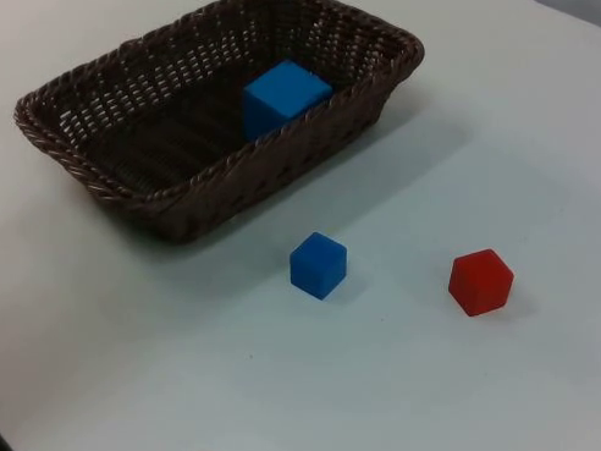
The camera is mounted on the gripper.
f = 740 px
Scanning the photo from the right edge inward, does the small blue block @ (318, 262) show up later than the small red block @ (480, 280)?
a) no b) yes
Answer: b)
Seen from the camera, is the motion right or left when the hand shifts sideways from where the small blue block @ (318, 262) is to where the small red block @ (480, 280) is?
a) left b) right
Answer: b)
